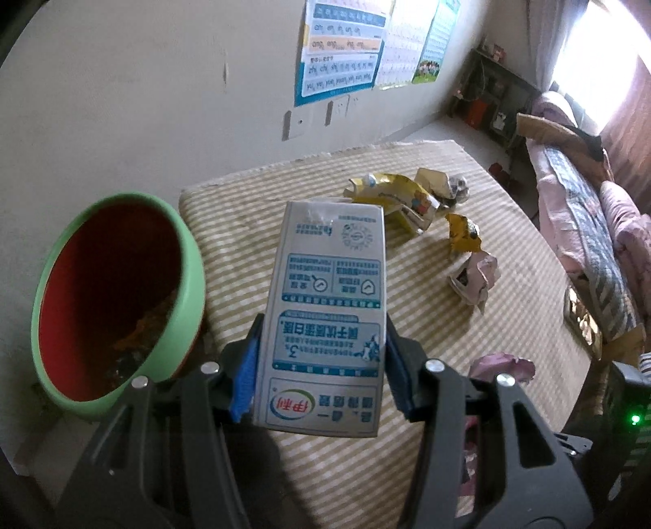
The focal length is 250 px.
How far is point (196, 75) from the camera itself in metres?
0.307

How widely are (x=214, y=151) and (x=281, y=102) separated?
204 mm

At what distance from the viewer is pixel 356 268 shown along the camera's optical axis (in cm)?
11.2

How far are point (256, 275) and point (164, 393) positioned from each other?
0.555ft

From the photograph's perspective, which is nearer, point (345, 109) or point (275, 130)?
point (275, 130)

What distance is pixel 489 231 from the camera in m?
0.320

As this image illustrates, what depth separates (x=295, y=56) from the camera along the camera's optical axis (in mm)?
434

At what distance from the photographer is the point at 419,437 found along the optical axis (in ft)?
0.537

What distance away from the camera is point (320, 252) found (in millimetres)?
115

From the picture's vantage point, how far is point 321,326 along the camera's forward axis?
100 mm

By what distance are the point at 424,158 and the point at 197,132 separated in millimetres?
429

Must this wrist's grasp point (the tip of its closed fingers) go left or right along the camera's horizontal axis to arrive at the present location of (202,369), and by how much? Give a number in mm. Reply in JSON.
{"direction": "left", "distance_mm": 41}

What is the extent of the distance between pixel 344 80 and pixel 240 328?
2.426ft

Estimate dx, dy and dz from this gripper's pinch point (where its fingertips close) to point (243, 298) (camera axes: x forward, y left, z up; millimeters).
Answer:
(84, 72, -3)

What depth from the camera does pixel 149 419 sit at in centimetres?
4.8

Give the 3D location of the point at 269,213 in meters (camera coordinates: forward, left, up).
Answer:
(0.273, 0.061, 0.048)

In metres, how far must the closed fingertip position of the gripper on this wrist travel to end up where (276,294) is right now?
0.036

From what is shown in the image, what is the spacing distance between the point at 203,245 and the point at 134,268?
6.31 inches

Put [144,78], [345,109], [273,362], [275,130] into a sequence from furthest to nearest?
[345,109]
[275,130]
[144,78]
[273,362]

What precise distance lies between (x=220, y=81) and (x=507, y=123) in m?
2.428

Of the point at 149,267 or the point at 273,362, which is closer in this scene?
the point at 273,362

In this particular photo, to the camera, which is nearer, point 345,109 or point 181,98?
point 181,98

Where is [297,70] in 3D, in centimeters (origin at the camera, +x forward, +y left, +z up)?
(47.0, 6.3, 43.8)

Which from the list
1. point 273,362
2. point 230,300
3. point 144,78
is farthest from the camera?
point 144,78

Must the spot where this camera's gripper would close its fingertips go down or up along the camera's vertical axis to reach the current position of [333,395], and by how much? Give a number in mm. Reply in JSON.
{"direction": "down", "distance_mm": 20}

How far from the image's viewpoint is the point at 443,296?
0.810 ft

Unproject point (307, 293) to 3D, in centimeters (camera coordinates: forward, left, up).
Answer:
(10.6, 0.7, -1.6)
